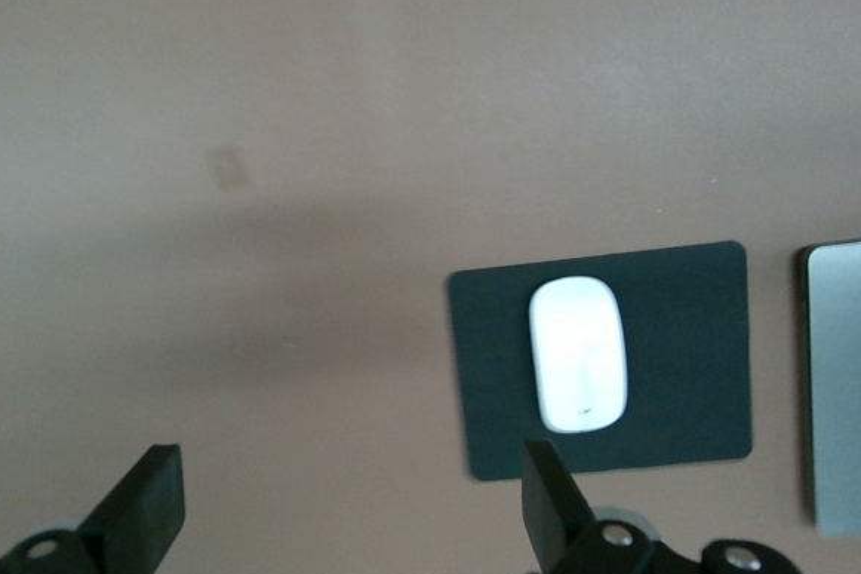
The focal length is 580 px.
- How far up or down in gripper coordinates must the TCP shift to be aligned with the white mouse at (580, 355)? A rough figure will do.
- down: 0.04 metres
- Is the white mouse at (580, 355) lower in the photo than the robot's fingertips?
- nope
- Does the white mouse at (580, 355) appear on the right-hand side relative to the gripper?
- yep
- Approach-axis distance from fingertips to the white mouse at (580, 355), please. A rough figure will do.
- 0.24 metres
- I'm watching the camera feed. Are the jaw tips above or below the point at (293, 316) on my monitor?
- below
